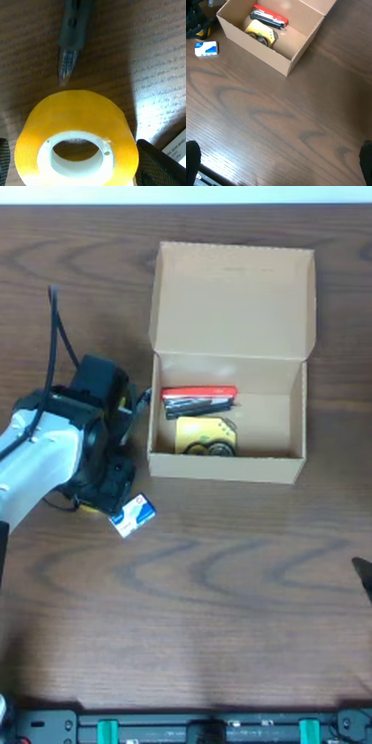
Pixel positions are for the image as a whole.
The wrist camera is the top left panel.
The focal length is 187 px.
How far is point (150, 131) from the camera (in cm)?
9.6
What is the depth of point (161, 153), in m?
0.076
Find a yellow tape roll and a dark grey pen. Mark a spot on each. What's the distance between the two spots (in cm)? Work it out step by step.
Yellow tape roll: at (74, 123), depth ≈ 7.0 cm
Dark grey pen: at (74, 14), depth ≈ 6.7 cm
Difference across the image ≈ 4.0 cm
Depth difference = 7.0 - 6.7 = 0.3 cm
Total distance = √(difference across the image² + depth difference²) = √(4.0² + 0.3²) = 4.0 cm
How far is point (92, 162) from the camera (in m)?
0.091
